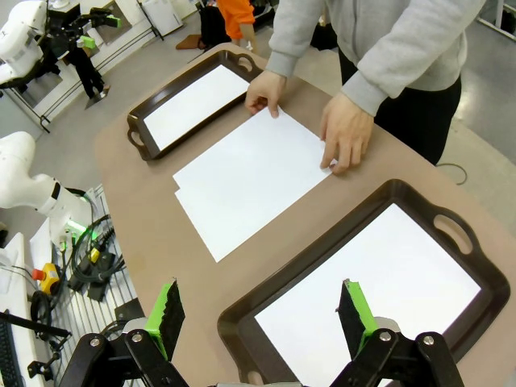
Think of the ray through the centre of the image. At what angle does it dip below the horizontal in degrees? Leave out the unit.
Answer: 53
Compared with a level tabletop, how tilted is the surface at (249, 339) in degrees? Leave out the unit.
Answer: 2
